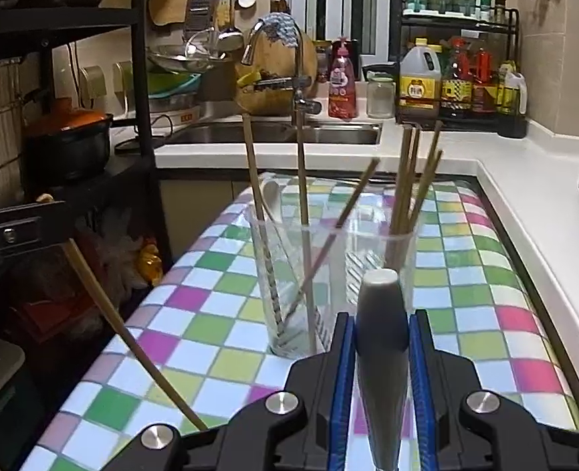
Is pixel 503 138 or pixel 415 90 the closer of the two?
pixel 503 138

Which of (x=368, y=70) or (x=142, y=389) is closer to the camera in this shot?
(x=142, y=389)

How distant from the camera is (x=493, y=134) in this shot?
109.6cm

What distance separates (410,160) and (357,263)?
102mm

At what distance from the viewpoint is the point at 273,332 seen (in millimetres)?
413

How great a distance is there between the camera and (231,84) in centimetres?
146.1

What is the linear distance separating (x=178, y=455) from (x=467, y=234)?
621 millimetres

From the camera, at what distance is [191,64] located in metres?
1.269

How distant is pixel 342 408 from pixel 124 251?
1110mm

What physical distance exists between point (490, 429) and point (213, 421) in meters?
0.324

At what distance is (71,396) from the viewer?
369 mm

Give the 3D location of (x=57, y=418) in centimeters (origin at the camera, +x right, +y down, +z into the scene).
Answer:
(-24.5, 17.9, 33.7)

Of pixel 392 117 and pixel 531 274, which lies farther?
pixel 392 117

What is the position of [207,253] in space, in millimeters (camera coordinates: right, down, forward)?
(-126, 27, 619)

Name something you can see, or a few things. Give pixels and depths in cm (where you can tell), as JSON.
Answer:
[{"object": "clear holder", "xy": [331, 283]}, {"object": "fork", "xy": [383, 377], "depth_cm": 12.1}]

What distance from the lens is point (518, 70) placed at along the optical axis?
1098 millimetres

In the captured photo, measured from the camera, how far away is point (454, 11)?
1.083 m

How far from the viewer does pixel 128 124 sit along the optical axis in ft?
3.236
